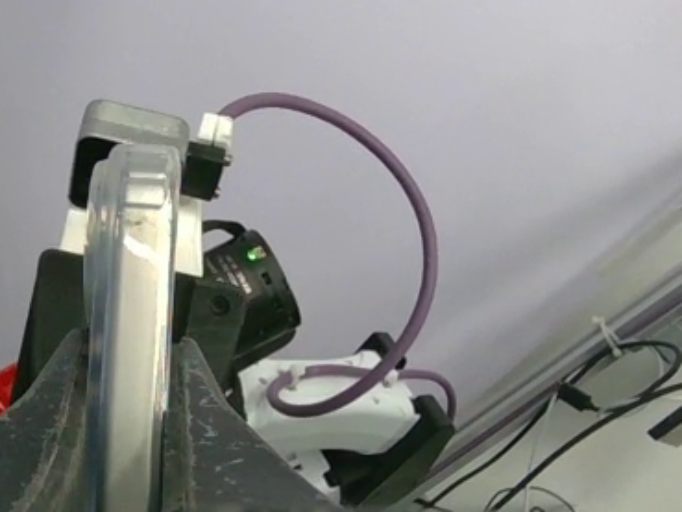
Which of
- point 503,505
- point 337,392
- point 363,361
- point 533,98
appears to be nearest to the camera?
point 337,392

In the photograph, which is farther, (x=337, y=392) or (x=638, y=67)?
(x=638, y=67)

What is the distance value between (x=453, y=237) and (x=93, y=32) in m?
0.430

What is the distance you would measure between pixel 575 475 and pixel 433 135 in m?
0.535

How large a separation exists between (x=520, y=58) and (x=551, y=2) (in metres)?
0.057

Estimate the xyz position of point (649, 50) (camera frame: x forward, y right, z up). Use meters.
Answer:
(0.856, 0.294, 0.201)

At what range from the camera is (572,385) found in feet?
2.515

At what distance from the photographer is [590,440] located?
1.104m

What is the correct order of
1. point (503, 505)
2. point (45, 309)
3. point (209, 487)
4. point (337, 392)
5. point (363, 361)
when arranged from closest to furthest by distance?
point (209, 487) → point (45, 309) → point (337, 392) → point (363, 361) → point (503, 505)

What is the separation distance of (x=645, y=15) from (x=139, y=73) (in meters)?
0.493

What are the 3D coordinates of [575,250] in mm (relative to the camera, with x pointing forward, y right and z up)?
(919, 242, 6)

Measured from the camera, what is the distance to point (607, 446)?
1.111 metres

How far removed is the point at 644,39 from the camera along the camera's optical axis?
85.1 cm

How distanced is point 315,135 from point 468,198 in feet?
0.586

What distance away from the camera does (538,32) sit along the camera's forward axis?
2.713 ft

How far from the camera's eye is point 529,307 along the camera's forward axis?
0.933 meters

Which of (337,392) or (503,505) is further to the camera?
(503,505)

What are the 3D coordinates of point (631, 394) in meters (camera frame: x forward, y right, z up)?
(0.824, 0.267, -0.131)

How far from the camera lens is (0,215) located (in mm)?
796

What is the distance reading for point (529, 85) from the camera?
0.844 meters

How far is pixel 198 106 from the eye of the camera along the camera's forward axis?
0.785 m

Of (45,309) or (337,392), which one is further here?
(337,392)

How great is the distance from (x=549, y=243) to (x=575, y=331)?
0.112 m
